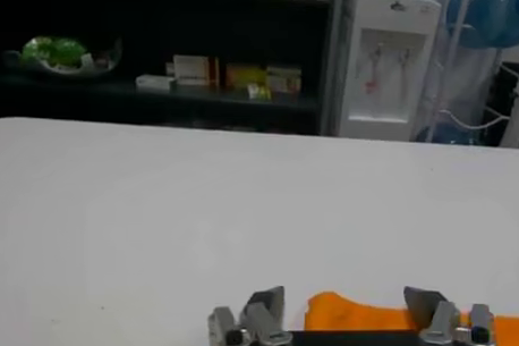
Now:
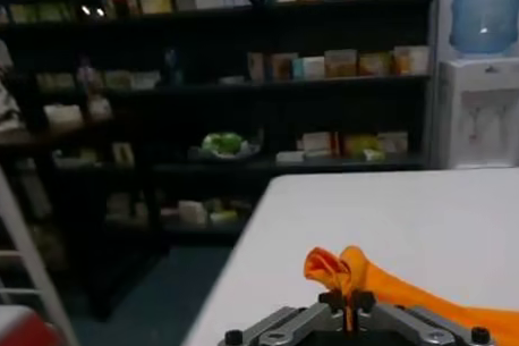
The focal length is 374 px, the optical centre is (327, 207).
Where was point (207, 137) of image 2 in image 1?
[33, 42]
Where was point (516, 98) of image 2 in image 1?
[420, 45]
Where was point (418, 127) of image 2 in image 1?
[315, 67]
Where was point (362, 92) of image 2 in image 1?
[251, 11]
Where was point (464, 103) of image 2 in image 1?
[363, 43]
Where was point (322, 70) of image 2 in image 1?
out of view
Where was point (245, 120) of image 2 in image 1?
[95, 25]
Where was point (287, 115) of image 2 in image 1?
[154, 26]
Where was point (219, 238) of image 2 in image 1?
hidden
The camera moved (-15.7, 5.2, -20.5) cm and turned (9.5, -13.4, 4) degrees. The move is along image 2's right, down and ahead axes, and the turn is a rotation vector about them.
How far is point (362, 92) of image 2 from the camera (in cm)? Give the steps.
Match in image 1: (251, 11)
Lens distortion: small
Without the rotation = (251, 11) rotated by (-9.5, 13.4, -4) degrees = (331, 90)
Shift in x = 331 - 362 = -31 px
Pixels from centre = 331 - 327 = 4 px
Depth = (focal length · move right - pixels from centre · move ahead) / shift = (374 · (-15.7) - 4 · (-20.5)) / (-31) = (-5871.8 - (-82)) / (-31) = -5789.8 / (-31) = 186.8 cm
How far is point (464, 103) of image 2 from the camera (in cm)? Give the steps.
Match in image 1: (363, 43)
Lens distortion: small
Without the rotation = (363, 43) rotated by (-9.5, 13.4, -4) degrees = (441, 102)
Shift in x = 441 - 464 = -23 px
Pixels from centre = 441 - 327 = 114 px
Depth = (focal length · move right - pixels from centre · move ahead) / shift = (374 · (-15.7) - 114 · (-20.5)) / (-23) = (-5871.8 - (-2337)) / (-23) = -3534.8 / (-23) = 153.7 cm
